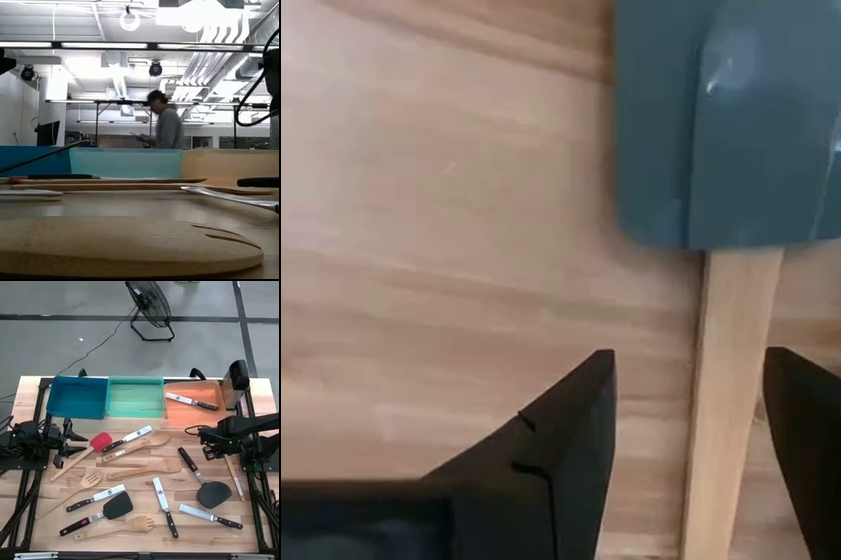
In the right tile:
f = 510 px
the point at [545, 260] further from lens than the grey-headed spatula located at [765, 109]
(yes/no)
Yes
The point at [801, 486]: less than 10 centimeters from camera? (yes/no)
Yes
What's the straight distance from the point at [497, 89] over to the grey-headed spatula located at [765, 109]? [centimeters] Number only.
5.5
